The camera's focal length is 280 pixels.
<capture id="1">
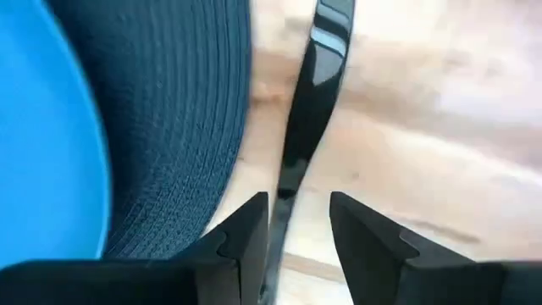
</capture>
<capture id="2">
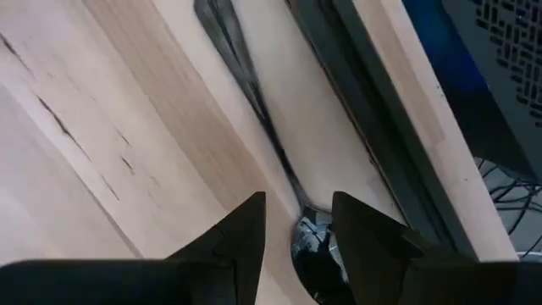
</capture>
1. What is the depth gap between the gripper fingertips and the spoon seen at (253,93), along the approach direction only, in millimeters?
41 mm.
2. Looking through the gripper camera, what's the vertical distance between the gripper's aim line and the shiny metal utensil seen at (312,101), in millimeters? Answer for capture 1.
33 mm up.
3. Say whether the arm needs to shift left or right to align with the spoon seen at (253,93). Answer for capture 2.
Left.
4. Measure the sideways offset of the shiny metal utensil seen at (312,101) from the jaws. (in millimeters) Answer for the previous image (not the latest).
9 mm to the right.
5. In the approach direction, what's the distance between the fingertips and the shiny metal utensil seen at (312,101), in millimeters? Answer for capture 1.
38 mm.
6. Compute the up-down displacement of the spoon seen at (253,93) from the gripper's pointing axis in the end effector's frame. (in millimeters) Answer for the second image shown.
36 mm up.
